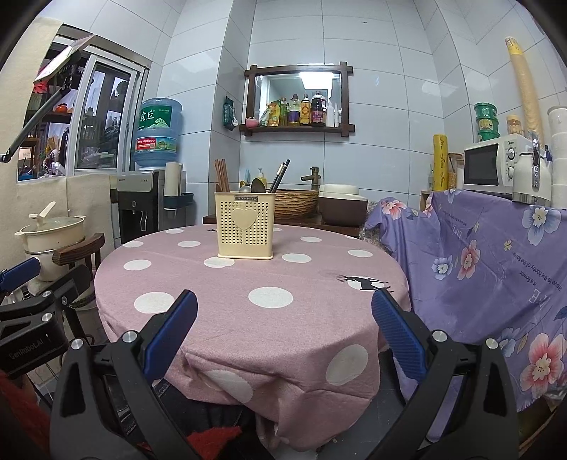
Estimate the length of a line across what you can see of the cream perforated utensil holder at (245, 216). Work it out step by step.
Physical size ≈ 13.0 cm
Opposite edges: (217, 224), (273, 226)
Size in the image = sqrt((273 - 217)^2 + (226 - 224)^2) = 56 px
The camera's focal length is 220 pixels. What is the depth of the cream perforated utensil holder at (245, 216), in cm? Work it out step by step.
Depth = focal length * physical size / size in the image = 220 * 13.0 / 56 = 51.1 cm
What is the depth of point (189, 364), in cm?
19.2
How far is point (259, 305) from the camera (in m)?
0.306
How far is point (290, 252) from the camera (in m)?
0.571
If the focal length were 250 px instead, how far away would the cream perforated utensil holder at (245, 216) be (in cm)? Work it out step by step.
Depth = focal length * physical size / size in the image = 250 * 13.0 / 56 = 58.0 cm
